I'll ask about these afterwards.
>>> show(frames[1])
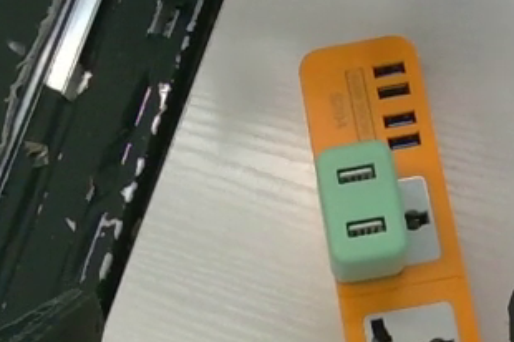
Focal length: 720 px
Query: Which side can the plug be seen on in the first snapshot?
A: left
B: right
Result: B
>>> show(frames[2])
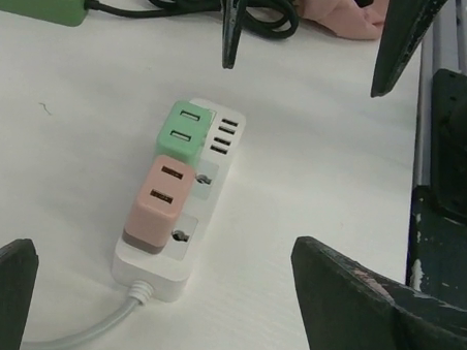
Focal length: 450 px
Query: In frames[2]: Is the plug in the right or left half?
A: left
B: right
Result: A
